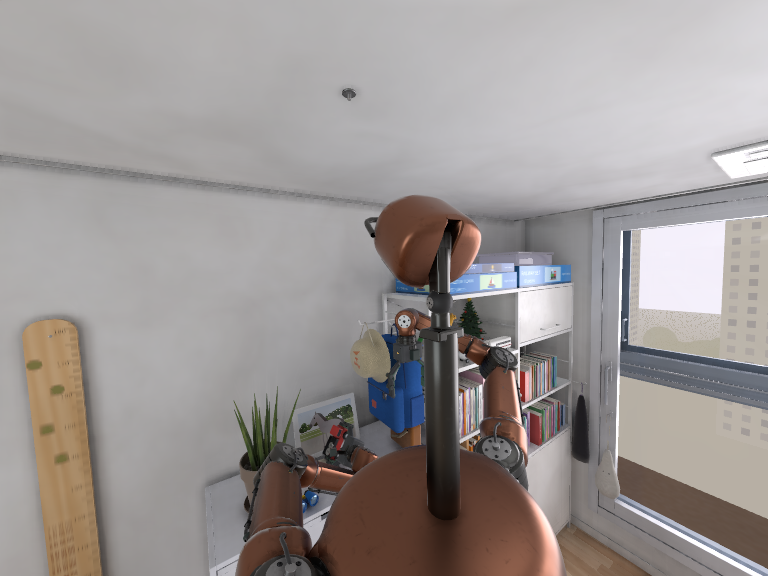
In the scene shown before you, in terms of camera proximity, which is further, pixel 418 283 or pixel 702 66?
pixel 702 66

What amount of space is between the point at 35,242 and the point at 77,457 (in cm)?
67.2

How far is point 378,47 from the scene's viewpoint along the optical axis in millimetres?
447

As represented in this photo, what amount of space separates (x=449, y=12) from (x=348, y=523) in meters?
0.752

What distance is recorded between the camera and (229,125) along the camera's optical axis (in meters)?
0.667

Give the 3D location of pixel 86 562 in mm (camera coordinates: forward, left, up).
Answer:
(904, 955, -881)

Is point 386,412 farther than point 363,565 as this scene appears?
Yes

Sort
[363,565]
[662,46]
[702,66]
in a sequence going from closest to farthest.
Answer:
1. [363,565]
2. [662,46]
3. [702,66]

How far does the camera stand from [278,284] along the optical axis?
4.026 feet

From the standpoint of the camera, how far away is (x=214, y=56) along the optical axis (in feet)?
1.492

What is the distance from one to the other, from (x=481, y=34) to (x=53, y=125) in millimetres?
928

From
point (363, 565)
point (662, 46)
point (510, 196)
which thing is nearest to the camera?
point (363, 565)

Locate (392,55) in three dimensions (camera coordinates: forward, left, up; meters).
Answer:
(0.464, -0.014, 0.383)

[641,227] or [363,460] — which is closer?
[363,460]

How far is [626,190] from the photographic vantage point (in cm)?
138.1

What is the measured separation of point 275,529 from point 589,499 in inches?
98.96

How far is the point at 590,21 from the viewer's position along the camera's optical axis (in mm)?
411

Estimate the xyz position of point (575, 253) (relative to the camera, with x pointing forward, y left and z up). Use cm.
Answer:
(200.2, -136.0, 24.5)

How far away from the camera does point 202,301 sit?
107.3 cm

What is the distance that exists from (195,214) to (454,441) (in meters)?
1.142

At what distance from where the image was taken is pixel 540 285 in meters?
1.727

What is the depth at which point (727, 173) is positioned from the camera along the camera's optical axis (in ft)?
3.627

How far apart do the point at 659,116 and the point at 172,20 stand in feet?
3.307
